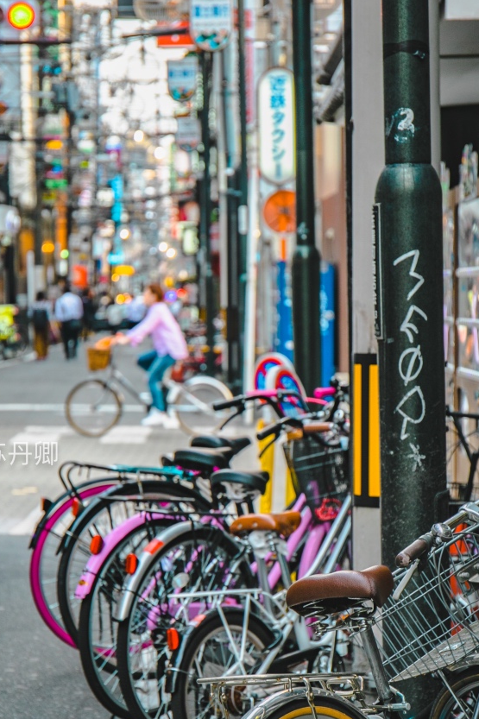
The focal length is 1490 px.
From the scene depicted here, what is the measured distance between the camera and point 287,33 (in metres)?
27.0

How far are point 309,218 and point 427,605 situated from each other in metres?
8.13

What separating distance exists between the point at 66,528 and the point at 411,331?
3.00m

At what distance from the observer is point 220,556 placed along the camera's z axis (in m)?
6.11

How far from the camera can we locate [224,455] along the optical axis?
680cm

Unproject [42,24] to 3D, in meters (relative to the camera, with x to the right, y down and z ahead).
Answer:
(-7.13, -12.11, 54.83)

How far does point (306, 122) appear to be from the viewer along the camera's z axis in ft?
39.5

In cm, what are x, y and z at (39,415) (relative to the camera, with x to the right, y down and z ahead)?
(-313, 88, 2325)

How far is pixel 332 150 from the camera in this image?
24282mm

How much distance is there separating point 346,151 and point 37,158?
7084 cm

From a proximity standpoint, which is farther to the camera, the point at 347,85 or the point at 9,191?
the point at 9,191

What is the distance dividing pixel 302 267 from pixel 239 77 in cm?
1263

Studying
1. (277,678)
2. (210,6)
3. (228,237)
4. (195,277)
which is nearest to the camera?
(277,678)

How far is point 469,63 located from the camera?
997 centimetres

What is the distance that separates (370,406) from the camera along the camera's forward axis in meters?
5.59

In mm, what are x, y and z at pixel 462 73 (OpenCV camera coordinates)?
(1524, -1950, 10303)

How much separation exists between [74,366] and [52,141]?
842 inches

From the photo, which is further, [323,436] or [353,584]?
[323,436]

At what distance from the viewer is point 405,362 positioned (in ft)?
15.6

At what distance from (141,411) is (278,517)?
19012 mm

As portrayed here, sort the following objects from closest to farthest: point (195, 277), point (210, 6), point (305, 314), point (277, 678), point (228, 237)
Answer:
point (277, 678), point (305, 314), point (210, 6), point (228, 237), point (195, 277)

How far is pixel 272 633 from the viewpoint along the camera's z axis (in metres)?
5.69

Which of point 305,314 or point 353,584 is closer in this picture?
point 353,584
